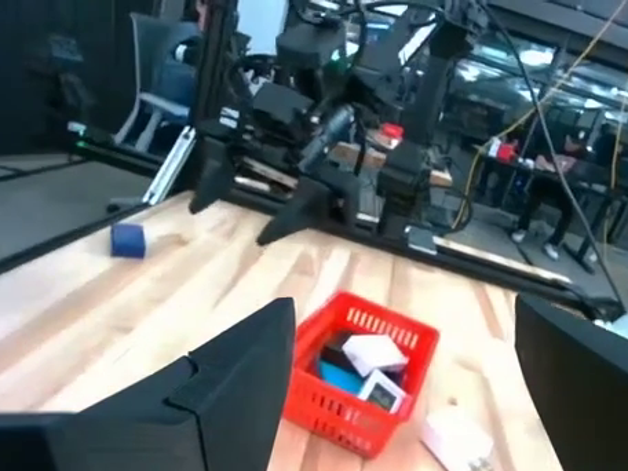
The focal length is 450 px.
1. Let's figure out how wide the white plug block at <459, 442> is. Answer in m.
about 0.043 m
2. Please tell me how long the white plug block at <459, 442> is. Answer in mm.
about 66 mm
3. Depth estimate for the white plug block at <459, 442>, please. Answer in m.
about 0.352 m
